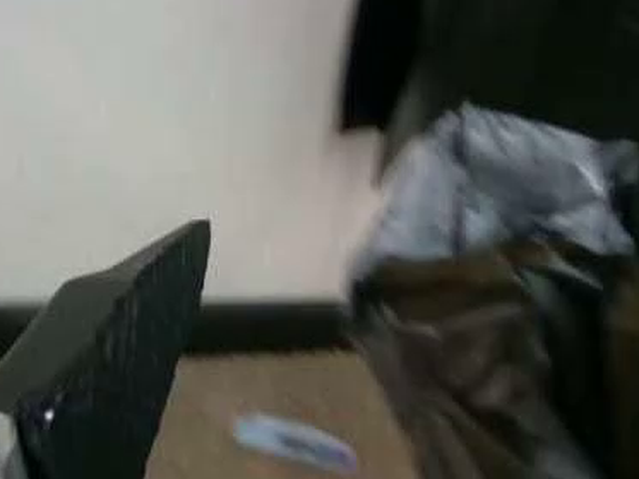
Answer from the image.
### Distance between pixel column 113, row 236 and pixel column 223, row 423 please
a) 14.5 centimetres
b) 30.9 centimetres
a) 14.5 centimetres

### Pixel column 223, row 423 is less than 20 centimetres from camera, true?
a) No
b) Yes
a) No

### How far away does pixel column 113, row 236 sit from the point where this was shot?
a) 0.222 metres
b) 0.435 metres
b) 0.435 metres

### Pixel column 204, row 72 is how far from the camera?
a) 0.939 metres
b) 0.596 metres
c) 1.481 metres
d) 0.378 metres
d) 0.378 metres

